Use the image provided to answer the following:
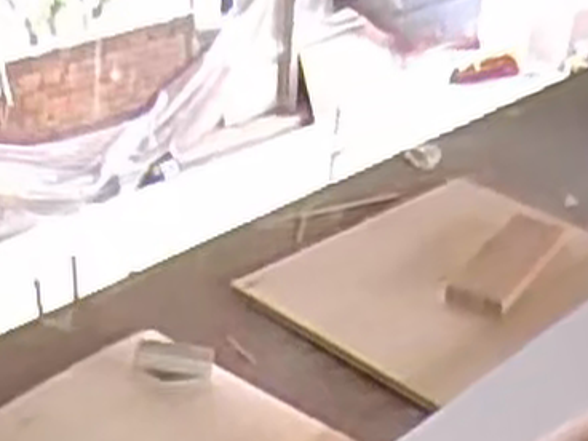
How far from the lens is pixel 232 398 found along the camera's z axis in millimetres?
876

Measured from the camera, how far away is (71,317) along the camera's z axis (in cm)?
100.1

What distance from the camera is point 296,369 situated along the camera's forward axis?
93.5 cm

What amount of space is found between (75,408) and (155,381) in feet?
0.203

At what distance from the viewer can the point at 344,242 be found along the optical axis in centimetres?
105.1

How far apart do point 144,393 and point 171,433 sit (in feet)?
0.161

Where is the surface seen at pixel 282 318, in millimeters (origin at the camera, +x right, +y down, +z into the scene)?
(-10, 78, 975)

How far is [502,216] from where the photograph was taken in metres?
1.120

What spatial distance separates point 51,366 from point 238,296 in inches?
6.21

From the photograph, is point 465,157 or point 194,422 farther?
point 465,157

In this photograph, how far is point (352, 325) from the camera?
97.5 centimetres

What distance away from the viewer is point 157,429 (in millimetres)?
833

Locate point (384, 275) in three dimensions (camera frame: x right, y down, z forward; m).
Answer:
(0.074, 0.046, 1.022)

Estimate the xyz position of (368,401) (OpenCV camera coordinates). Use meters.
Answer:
(0.055, 0.134, 0.911)

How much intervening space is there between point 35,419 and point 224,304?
205 millimetres

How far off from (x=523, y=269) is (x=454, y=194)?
0.524 feet

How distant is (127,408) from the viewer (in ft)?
2.798

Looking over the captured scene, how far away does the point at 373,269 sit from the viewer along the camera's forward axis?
1023 mm

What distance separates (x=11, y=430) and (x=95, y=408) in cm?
6.2
